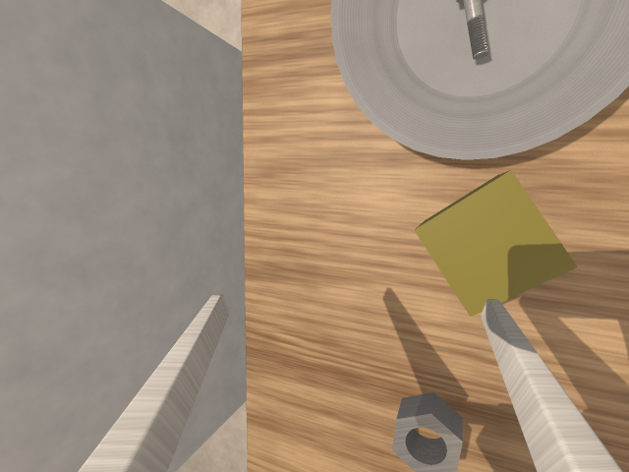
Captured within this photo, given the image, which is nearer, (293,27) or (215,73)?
(293,27)

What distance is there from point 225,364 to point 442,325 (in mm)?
711

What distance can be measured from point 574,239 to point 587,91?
0.071 metres

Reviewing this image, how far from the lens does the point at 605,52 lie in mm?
119

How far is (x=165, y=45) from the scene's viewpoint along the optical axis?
0.555 metres

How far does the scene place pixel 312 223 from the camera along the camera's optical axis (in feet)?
0.686

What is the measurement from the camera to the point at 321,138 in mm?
197

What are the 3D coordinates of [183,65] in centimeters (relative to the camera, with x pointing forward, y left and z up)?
(58.9, 23.4, 31.0)

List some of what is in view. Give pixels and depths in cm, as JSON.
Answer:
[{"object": "bolt", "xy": [476, 28], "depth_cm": 13.9}, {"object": "cube", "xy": [493, 244], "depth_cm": 12.0}, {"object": "plate", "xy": [502, 88], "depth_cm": 14.5}, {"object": "nut", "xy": [423, 446], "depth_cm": 18.7}]

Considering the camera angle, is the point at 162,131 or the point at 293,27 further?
the point at 162,131

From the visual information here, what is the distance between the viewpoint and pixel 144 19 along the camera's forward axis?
52.1 centimetres

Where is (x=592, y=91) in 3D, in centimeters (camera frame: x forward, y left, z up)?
(12.1, -12.4, 6.4)

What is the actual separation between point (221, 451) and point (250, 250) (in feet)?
5.502

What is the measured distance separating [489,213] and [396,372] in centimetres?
12.8

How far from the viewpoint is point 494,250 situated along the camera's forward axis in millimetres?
120

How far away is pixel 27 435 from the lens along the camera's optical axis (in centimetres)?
44.3

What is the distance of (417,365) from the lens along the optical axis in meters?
0.190

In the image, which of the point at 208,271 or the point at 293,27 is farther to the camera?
the point at 208,271
